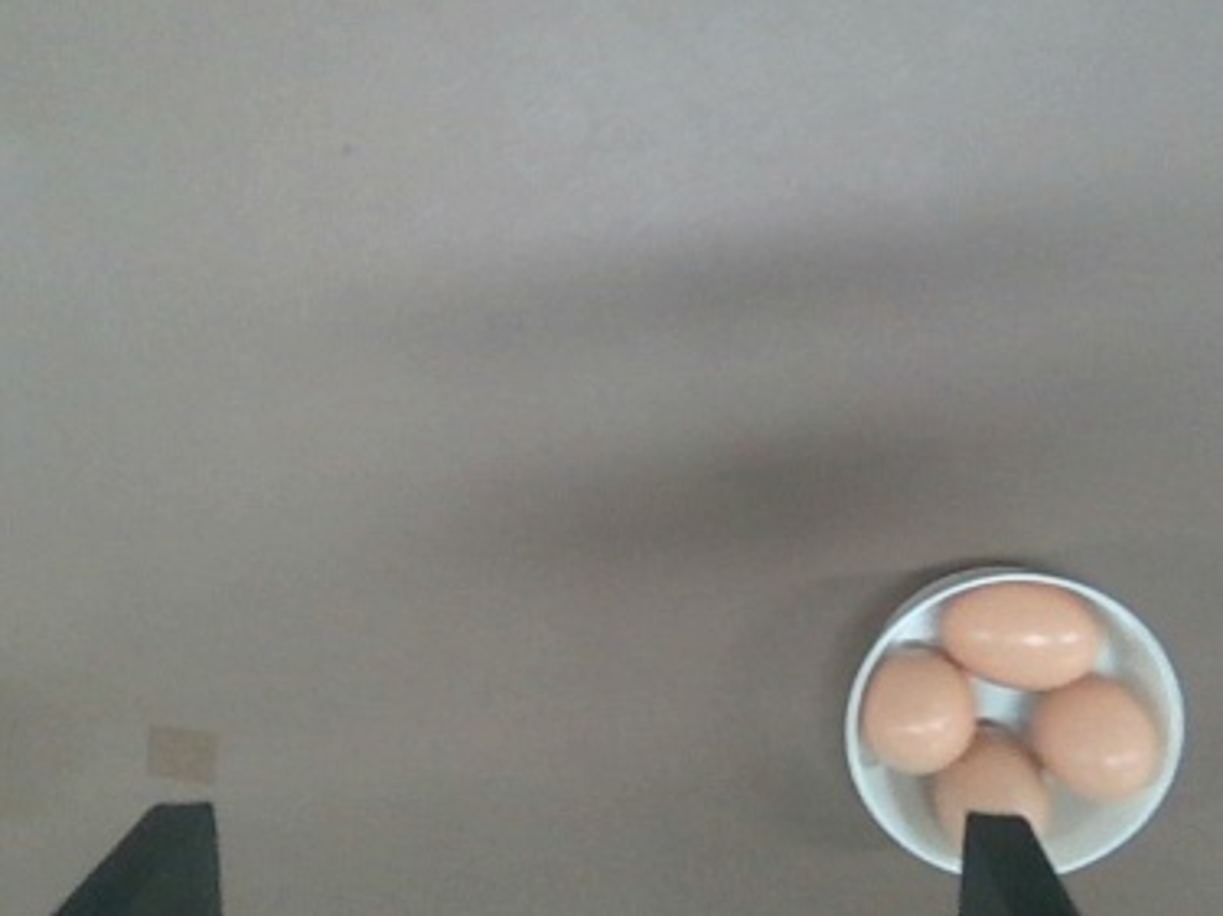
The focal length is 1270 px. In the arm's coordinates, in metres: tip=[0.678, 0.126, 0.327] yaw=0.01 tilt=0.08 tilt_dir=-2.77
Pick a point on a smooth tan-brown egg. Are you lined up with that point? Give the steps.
Smooth tan-brown egg: at (1022, 637)
Where the gripper would land: (710, 416)
Gap right in the image ≈ 0.112 m
Gap up in the image ≈ -0.074 m
Image right, in the arm's axes = (cos(yaw), sin(yaw)) = (cos(0.01), sin(0.01)) = (1.000, 0.010)
Image up, in the arm's axes = (-sin(yaw), cos(yaw)) = (-0.010, 1.000)
Move = gap right × image right + gap up × image up = 0.112 × (1.000, 0.010) + (-0.074) × (-0.010, 1.000) = (0.113, -0.073) m
New position = tip + move = (0.678, 0.126) + (0.113, -0.073) = (0.791, 0.053) m
Length of the move = √(0.113² + (-0.073)²) = 0.135 m
Lined up (within 0.02 m)? 0.135 ≥ 0.02, so no
